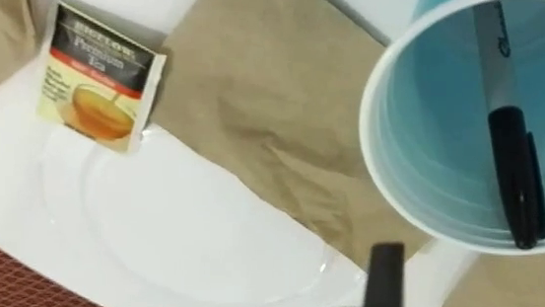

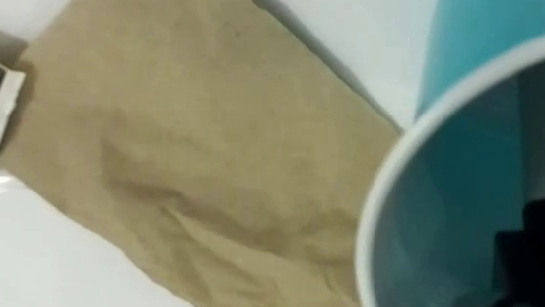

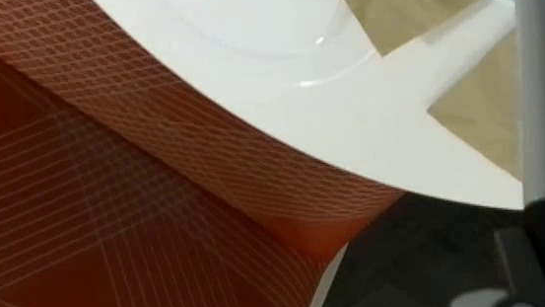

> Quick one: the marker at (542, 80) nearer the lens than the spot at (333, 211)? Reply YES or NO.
YES
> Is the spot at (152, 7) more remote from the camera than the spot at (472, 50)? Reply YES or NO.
YES
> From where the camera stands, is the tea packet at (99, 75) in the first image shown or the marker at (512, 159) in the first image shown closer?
the marker
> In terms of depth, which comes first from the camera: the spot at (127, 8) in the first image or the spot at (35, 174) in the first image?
the spot at (127, 8) in the first image
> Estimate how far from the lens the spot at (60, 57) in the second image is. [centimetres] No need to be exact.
~25 cm
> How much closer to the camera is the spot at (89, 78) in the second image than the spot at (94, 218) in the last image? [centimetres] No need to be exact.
72 cm
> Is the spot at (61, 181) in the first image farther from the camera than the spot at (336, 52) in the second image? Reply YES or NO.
YES
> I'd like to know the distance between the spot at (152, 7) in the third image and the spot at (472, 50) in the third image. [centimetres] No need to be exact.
~20 cm
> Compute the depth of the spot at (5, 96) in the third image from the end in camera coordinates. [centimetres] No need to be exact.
~39 cm
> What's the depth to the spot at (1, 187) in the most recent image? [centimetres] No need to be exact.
~94 cm
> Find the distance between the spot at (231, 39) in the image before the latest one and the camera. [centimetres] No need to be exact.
~23 cm
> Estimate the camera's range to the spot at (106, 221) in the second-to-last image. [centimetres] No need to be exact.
~27 cm
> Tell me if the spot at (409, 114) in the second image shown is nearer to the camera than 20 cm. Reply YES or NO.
NO
